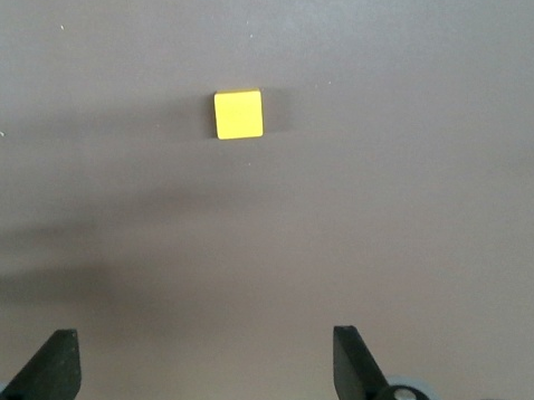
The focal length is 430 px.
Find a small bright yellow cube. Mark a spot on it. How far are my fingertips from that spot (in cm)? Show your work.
Where the fingertips would meet: at (206, 334), depth ≈ 16.4 cm
Small bright yellow cube: at (238, 107), depth ≈ 48.0 cm
Ahead = object depth − fingertip depth = 48.0 − 16.4 = 31.6 cm
Right of the fingertips ≈ 1.5 cm
Down from the fingertips ≈ -13.7 cm
Distance = √(ahead² + right² + down²) = √(31.6² + 1.5² + (-13.7)²) = 34.5 cm
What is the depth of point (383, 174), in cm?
53.3
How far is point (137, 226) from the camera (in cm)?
55.9
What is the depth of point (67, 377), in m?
0.14
